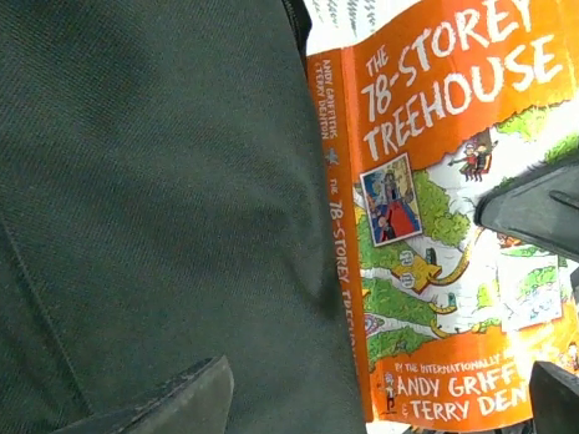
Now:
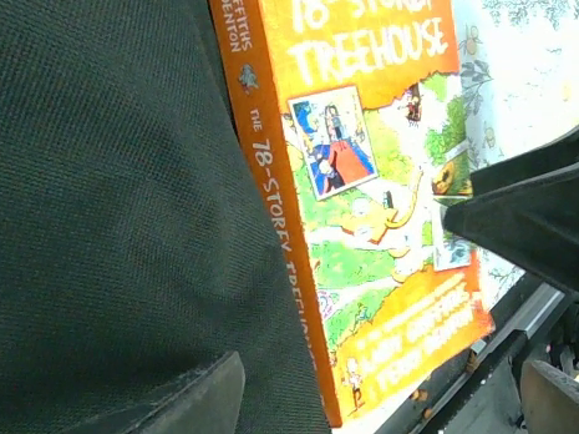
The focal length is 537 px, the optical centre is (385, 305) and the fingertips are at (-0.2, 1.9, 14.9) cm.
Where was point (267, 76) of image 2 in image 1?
[345, 157]
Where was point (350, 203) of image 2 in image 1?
[399, 253]
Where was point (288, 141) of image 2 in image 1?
[355, 203]
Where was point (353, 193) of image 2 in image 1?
[401, 245]
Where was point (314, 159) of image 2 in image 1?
[375, 215]
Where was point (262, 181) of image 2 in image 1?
[333, 230]
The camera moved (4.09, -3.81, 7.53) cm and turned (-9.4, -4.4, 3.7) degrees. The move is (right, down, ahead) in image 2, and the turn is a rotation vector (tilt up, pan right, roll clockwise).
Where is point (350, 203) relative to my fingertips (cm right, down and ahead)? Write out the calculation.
Match in image 1: (399, 253)
Lens distortion: small
Without the rotation = (399, 253) rotated by (9.4, 4.4, -3.7) degrees = (435, 159)
Parallax in x = 435 - 350 = 85 px
Pixels from centre = 435 - 385 = 50 px
Depth = (focal length * move right - pixels from centre * move ahead) / parallax = (537 * 4.09 - 50 * 7.53) / 85 = (2196.33 - 376.5) / 85 = 1819.83 / 85 = 21.4 cm
Right of the camera = (x - centre x) * depth / focal length = (350 - 385) * 21.4 / 537 = -1.4 cm
Down from the camera = (y - centre y) * depth / focal length = (203 - 305) * 21.4 / 537 = -4.1 cm
Offset = (right, down, depth) - fingertips = (-1.4, -4.1, 21.4) - (-0.2, 1.9, 14.9) = (-1.2, -6.0, 6.5) cm
Between the fingers? no
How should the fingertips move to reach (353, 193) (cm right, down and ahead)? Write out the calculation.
Match in image 1: (401, 245)
Lens distortion: small
Without the rotation = (401, 245) rotated by (9.4, 4.4, -3.7) degrees = (437, 150)
Parallax in x = 437 - 353 = 84 px
Pixels from centre = 437 - 385 = 52 px
Depth = (focal length * move right - pixels from centre * move ahead) / parallax = (537 * 4.09 - 52 * 7.53) / 84 = (2196.33 - 391.56) / 84 = 1804.77 / 84 = 21.5 cm
Right of the camera = (x - centre x) * depth / focal length = (353 - 385) * 21.5 / 537 = -1.3 cm
Down from the camera = (y - centre y) * depth / focal length = (193 - 305) * 21.5 / 537 = -4.5 cm
Offset = (right, down, depth) - fingertips = (-1.3, -4.5, 21.5) - (-0.2, 1.9, 14.9) = (-1.1, -6.4, 6.6) cm
Between the fingers? no
